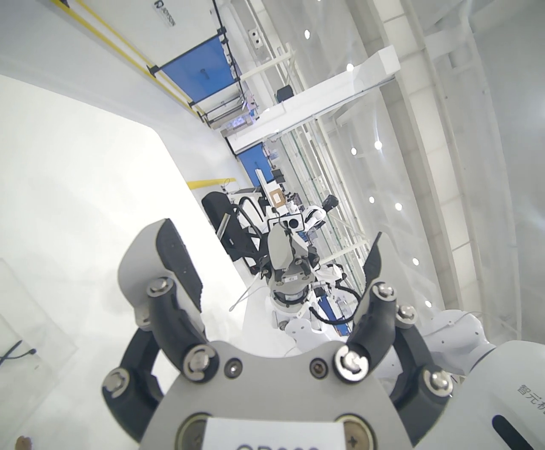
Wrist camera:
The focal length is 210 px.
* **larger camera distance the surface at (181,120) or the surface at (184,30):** the surface at (181,120)
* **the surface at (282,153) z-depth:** 579 cm
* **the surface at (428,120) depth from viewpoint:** 340 cm
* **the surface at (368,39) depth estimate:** 365 cm
